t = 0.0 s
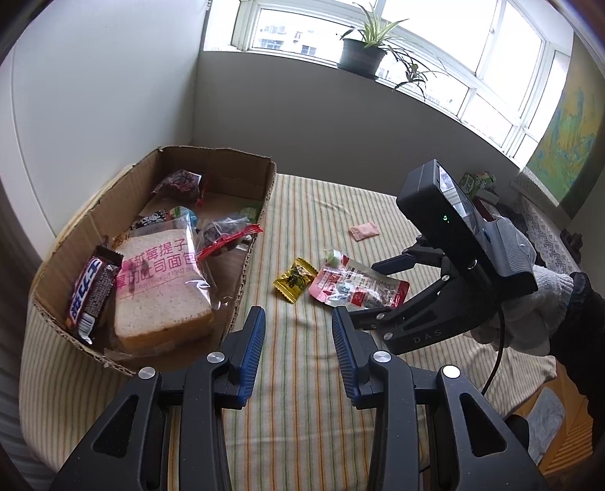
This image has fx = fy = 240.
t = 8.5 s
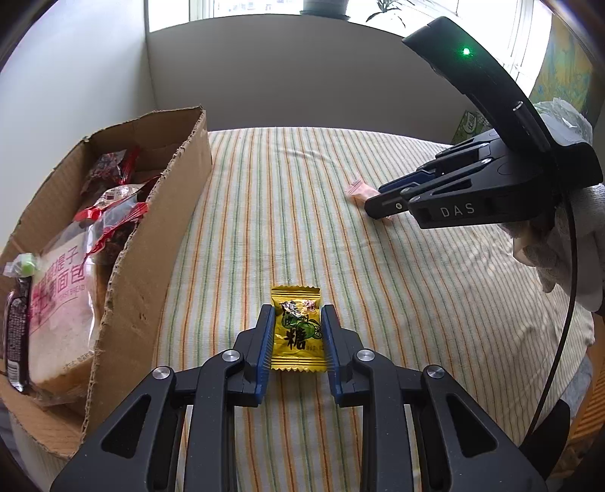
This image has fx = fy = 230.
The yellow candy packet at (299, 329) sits 11.1 cm from the camera.
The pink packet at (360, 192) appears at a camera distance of 20.1 cm.
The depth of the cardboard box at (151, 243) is 10.3 cm.
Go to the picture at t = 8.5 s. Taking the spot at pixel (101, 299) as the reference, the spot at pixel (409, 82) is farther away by 46.6 cm.
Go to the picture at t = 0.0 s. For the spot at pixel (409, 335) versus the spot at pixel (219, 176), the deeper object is the spot at pixel (219, 176).
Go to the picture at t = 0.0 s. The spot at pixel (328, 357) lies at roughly 18.6 cm from the camera.
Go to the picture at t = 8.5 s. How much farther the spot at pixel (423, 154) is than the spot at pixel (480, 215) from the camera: 19.1 cm.
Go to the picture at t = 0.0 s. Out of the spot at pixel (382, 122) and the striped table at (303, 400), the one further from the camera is the spot at pixel (382, 122).
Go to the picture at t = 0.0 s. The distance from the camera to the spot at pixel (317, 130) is 71.4 cm.
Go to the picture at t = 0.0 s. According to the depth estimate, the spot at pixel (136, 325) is 12.6 cm from the camera.
